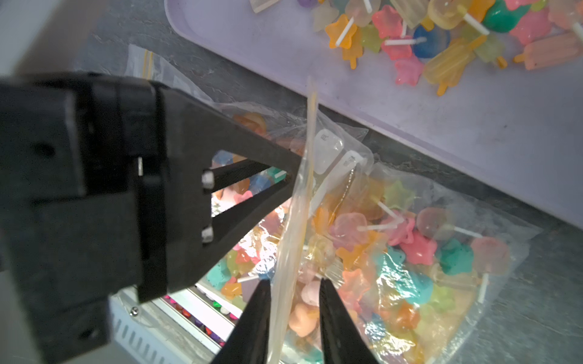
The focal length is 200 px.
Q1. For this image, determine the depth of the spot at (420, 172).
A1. 151 millimeters

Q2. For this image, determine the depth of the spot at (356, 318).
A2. 148 millimeters

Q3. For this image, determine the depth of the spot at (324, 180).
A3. 144 millimeters

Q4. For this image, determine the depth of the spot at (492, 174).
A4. 139 millimeters

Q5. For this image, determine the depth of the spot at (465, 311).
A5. 146 millimeters

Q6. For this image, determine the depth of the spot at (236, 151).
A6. 83 millimeters

